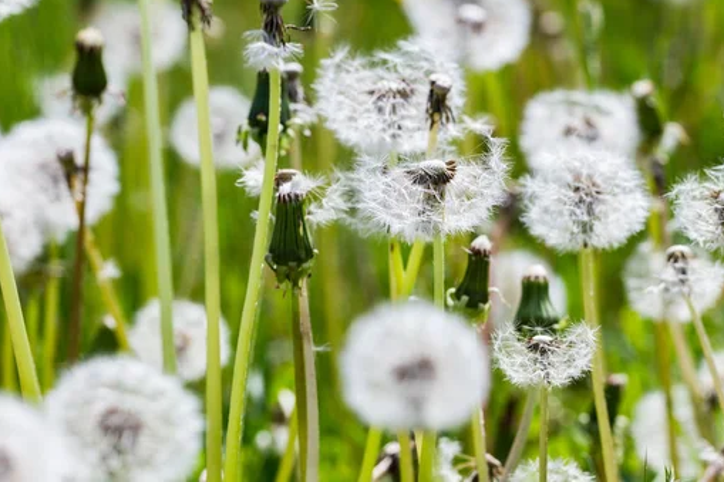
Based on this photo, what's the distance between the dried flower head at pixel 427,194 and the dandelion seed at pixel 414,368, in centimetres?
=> Approximately 8.4 cm
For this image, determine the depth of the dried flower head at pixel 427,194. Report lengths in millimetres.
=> Approximately 578 mm
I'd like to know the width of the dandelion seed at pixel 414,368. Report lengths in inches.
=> Approximately 1.5 in
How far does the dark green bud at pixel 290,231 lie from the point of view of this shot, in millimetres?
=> Approximately 570 mm
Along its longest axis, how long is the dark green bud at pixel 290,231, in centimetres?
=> Approximately 3.4 cm
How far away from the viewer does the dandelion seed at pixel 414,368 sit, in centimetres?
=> Approximately 50.7 cm
